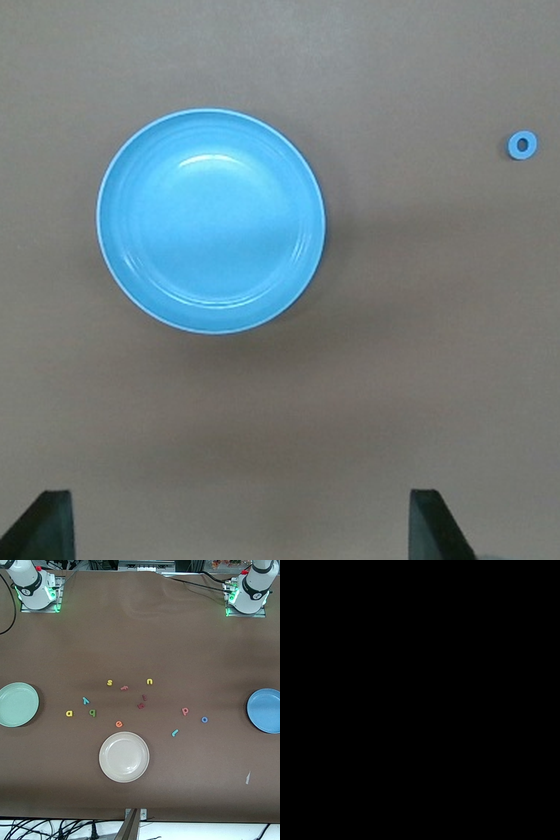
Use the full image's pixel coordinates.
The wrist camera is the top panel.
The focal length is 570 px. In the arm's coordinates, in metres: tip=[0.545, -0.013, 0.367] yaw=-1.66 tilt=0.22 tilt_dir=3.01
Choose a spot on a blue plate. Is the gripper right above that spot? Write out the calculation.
Blue plate: at (213, 222)
Spot straight below the gripper: (269, 231)
Offset right in the picture ≈ -0.051 m
Offset up in the picture ≈ 0.008 m
Picture right, in the arm's axes = (cos(yaw), sin(yaw)) = (cos(-1.66), sin(-1.66)) = (-0.089, -0.996)
Picture up, in the arm's axes = (-sin(yaw), cos(yaw)) = (0.996, -0.089)
Move = offset right × picture right + offset up × picture up = -0.051 × (-0.089, -0.996) + 0.008 × (0.996, -0.089) = (0.013, 0.050) m
New position = tip + move = (0.545, -0.013) + (0.013, 0.050) = (0.558, 0.037) m
Length of the move = √(0.013² + 0.050²) = 0.052 m
Lined up (within 0.02 m)? 0.052 ≥ 0.02, so no
